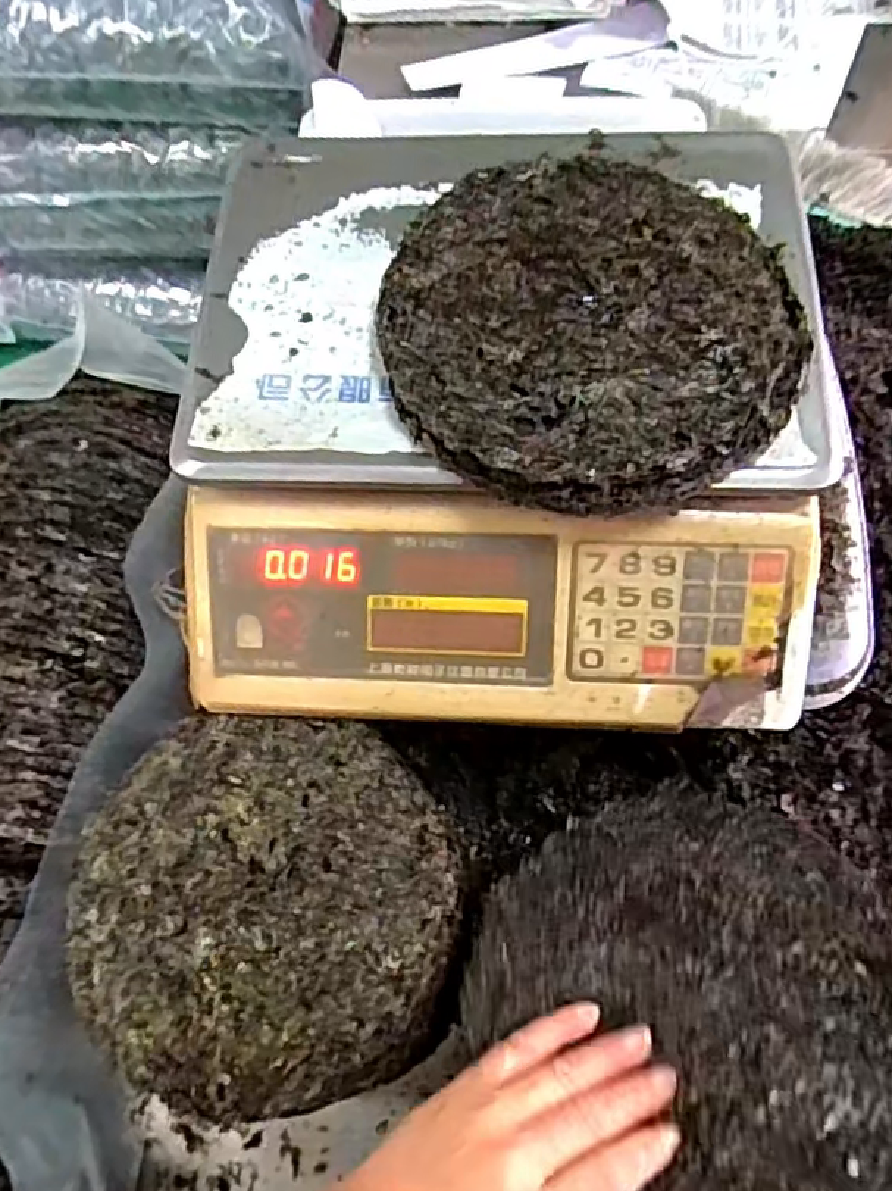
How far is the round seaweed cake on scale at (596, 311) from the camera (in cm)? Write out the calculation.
Edges: (375, 340), (813, 340)
Actual span ≈ 21.9 cm
Apparent span = 813 − 375 = 438 px
Focal length ≈ 830 px
Depth = focal length × actual span ÷ apparent span = 830 × 21.9 ÷ 438 = 41.5 cm
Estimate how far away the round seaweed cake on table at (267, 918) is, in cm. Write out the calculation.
Edges: (252, 716), (252, 1123)
Actual span ≈ 21.1 cm
Apparent span = 1123 − 716 = 407 px
Depth = focal length × actual span ÷ apparent span = 830 × 21.1 ÷ 407 = 43.0 cm
